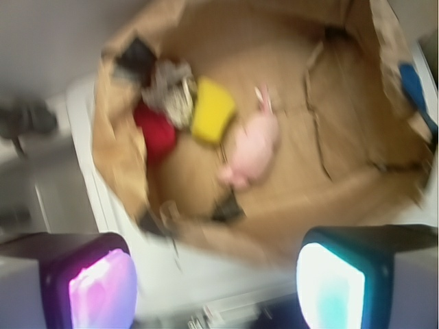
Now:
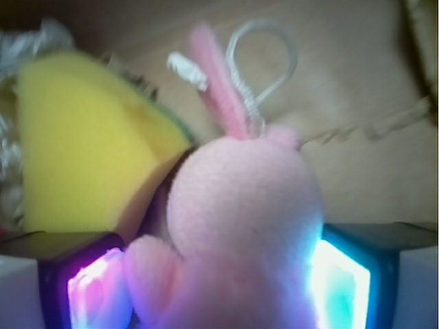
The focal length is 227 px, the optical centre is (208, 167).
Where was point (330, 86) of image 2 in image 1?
[275, 96]
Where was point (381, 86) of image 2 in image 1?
[292, 97]
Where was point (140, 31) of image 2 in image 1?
[209, 66]
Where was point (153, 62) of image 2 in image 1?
[213, 79]
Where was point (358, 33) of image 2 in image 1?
[289, 76]
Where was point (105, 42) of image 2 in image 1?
[195, 69]
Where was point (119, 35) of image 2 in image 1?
[200, 67]
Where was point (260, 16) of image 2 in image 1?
[255, 65]
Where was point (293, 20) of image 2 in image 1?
[266, 69]
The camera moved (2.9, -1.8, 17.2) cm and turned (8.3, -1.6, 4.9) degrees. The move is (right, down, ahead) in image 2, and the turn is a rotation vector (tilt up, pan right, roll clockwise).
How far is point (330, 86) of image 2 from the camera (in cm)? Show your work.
Same point in image 1: (275, 96)
Lens distortion: too large to triangulate
Depth ~ 8.3 cm
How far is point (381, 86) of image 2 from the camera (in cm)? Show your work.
Same point in image 1: (292, 97)
Lens distortion: too large to triangulate
Depth ~ 8.0 cm
